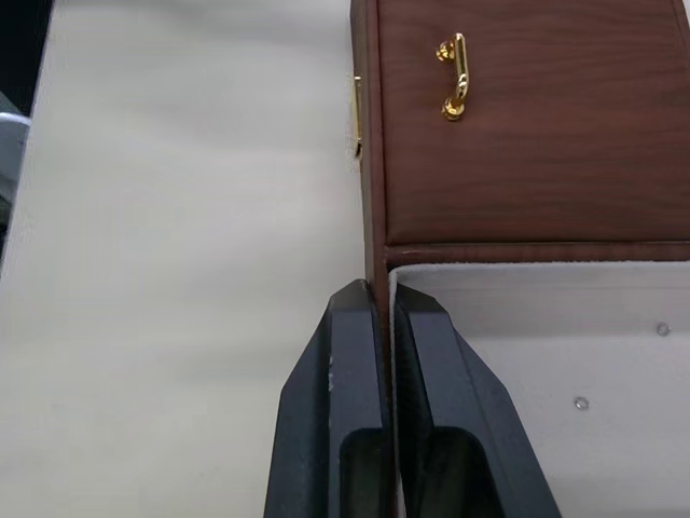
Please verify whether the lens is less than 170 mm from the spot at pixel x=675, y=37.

Yep

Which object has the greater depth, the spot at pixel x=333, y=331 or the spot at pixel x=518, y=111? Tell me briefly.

The spot at pixel x=518, y=111.

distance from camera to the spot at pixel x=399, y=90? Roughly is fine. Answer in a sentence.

It's 98 mm away.

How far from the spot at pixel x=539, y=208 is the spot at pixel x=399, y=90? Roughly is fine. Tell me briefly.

Best guess: 41 mm.

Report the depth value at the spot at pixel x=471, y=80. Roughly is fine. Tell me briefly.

Roughly 101 mm.

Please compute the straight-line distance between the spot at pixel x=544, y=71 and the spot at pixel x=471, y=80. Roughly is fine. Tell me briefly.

Close to 19 mm.

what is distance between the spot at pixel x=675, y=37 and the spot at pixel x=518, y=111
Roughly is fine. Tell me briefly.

Best guess: 56 mm.

